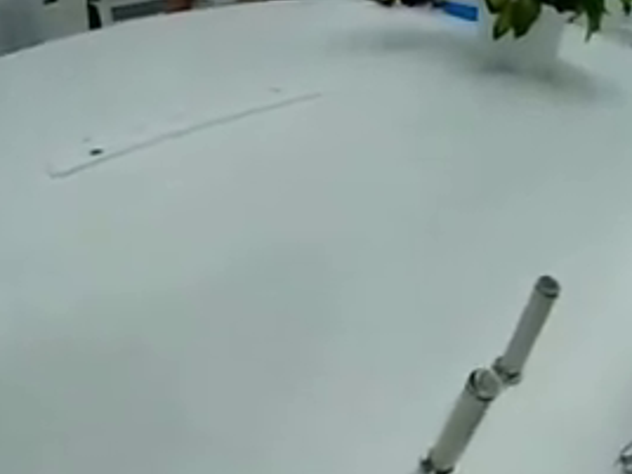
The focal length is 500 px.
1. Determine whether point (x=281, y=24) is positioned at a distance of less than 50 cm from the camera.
no
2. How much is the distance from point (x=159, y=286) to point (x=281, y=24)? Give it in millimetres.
about 749 mm
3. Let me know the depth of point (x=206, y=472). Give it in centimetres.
about 17.9 cm
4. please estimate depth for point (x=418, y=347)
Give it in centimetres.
about 24.3 cm
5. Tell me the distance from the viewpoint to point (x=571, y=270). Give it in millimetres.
about 307 mm
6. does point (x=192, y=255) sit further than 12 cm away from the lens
yes
